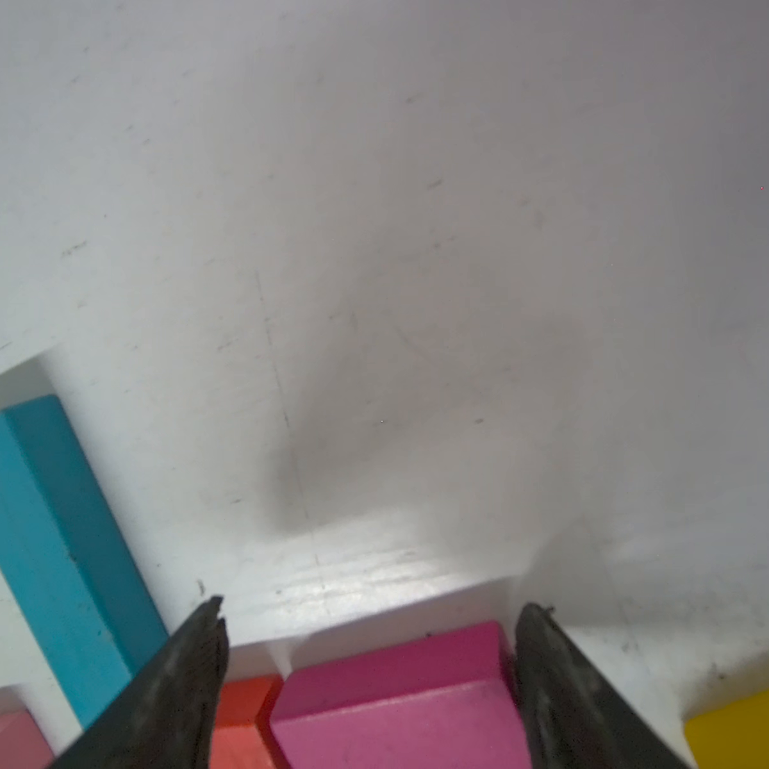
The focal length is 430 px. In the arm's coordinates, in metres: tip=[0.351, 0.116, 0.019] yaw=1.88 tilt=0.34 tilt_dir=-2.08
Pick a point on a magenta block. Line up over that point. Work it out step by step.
Magenta block: at (408, 704)
Where the gripper would land: (368, 592)
Offset right in the picture ≈ 0.012 m
Offset up in the picture ≈ -0.014 m
Picture right, in the arm's axes = (cos(yaw), sin(yaw)) = (cos(1.88), sin(1.88)) = (-0.304, 0.953)
Picture up, in the arm's axes = (-sin(yaw), cos(yaw)) = (-0.953, -0.304)
Move = offset right · picture right + offset up · picture up = 0.012 · (-0.304, 0.953) + (-0.014) · (-0.953, -0.304) = (0.010, 0.016) m
Target = tip + move = (0.351, 0.116) + (0.010, 0.016) = (0.361, 0.132) m
Distance to move = √(0.010² + 0.016²) = 0.019 m
Lined up already (within 0.02 m)? 0.019 < 0.02, so yes
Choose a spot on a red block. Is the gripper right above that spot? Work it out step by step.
Red block: at (248, 720)
Where the gripper would land: (368, 592)
Offset right in the picture ≈ -0.027 m
Offset up in the picture ≈ -0.030 m
Picture right, in the arm's axes = (cos(yaw), sin(yaw)) = (cos(1.88), sin(1.88)) = (-0.304, 0.953)
Picture up, in the arm's axes = (-sin(yaw), cos(yaw)) = (-0.953, -0.304)
Move = offset right · picture right + offset up · picture up = -0.027 · (-0.304, 0.953) + (-0.030) · (-0.953, -0.304) = (0.037, -0.017) m
Target = tip + move = (0.351, 0.116) + (0.037, -0.017) = (0.388, 0.099) m
Distance to move = √(0.037² + (-0.017)²) = 0.041 m
Lined up (within 0.02 m)? 0.041 ≥ 0.02, so no
